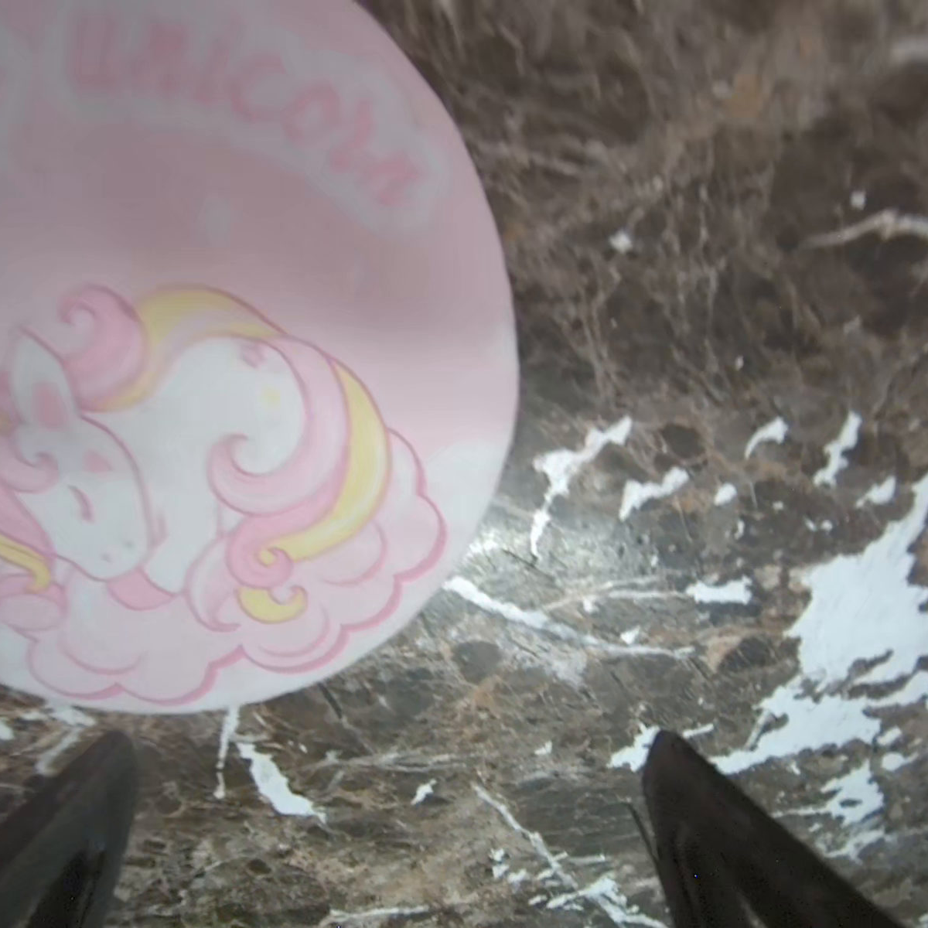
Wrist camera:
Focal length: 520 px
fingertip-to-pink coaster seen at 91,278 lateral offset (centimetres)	left 6.4
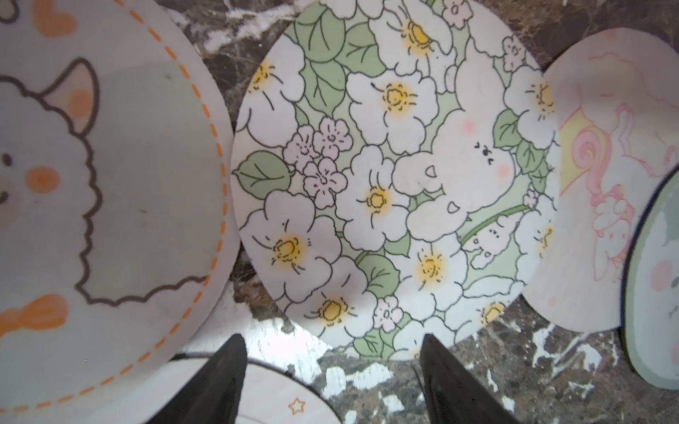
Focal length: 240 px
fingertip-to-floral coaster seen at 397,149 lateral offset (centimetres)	right 3.2
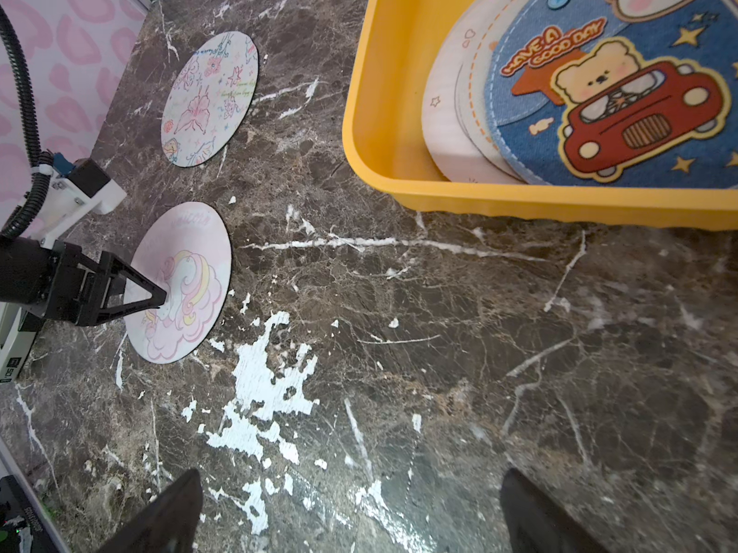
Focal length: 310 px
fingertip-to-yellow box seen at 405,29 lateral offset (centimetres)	right 4.1
